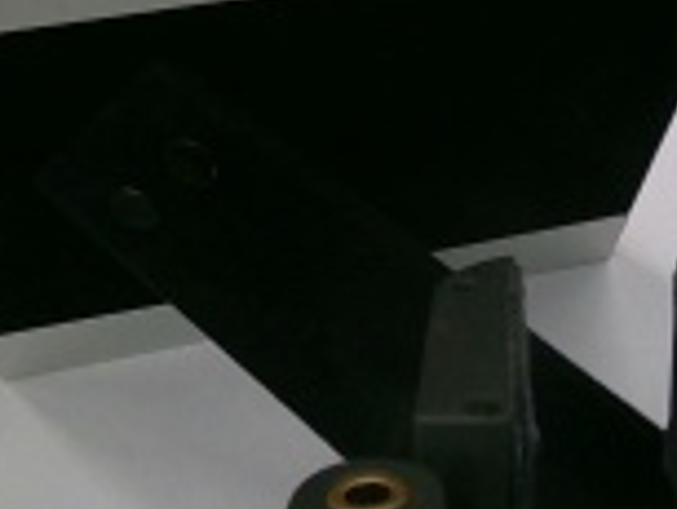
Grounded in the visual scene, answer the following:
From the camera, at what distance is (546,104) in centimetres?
17.8

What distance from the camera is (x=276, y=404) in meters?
0.241

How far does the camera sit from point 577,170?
0.203 metres

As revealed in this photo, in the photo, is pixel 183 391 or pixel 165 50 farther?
pixel 183 391

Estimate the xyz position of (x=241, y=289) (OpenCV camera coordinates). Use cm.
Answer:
(-1.6, 0.6, 16.9)

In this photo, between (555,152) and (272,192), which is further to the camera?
(555,152)

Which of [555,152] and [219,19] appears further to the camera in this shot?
[555,152]

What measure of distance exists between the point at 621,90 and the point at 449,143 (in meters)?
0.035

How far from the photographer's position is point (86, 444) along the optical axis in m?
0.240

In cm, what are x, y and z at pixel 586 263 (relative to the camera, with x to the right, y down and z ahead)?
(6.7, 0.2, 25.3)

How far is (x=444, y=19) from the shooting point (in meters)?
0.154

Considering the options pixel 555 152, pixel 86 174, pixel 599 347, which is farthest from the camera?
pixel 599 347

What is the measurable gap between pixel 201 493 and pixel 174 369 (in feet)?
0.112

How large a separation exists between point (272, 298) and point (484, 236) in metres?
0.074

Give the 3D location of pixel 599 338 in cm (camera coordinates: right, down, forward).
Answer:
(6.7, 2.2, 24.1)

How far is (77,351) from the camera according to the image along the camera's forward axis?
0.243 metres

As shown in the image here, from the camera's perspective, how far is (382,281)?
16.1 cm

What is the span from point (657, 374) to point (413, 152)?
0.094 metres

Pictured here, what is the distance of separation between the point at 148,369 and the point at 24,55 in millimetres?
115

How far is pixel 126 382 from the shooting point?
0.249 meters

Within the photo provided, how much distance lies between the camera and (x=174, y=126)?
162 millimetres

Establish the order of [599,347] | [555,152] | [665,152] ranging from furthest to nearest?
1. [665,152]
2. [599,347]
3. [555,152]

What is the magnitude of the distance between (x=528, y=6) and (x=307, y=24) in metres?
0.036
